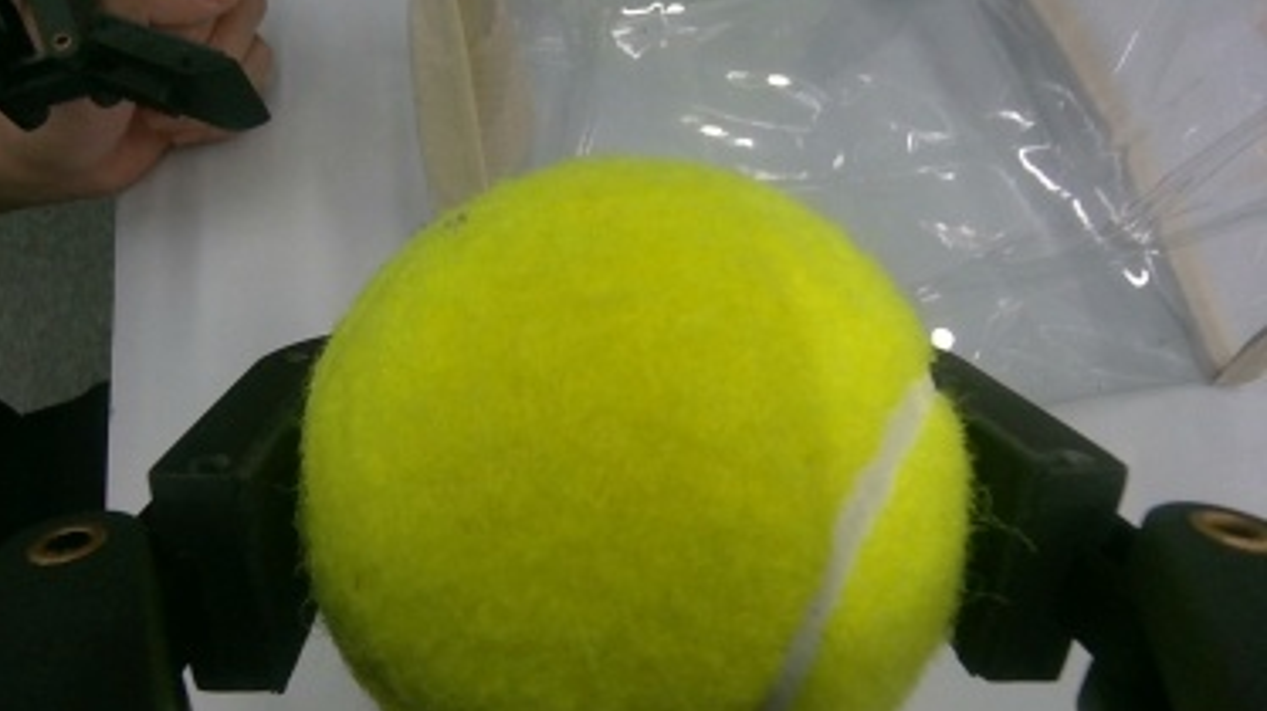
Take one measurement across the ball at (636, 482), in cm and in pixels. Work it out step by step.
True size ≈ 6.9 cm
Endpoints: (303, 482), (970, 482)
Size in the image = 970 - 303 = 667 px
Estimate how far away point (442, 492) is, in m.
0.066
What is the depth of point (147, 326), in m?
0.302
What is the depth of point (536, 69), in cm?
31.5
